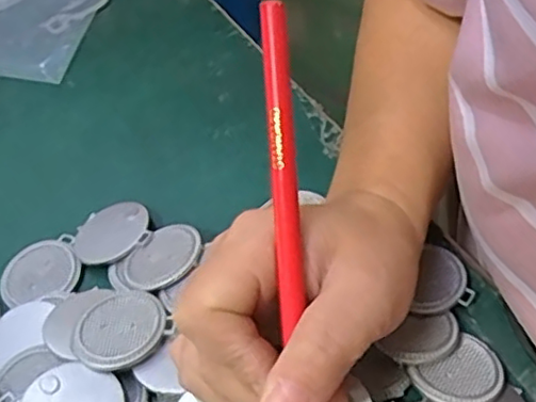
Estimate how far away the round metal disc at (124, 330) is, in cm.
28.9
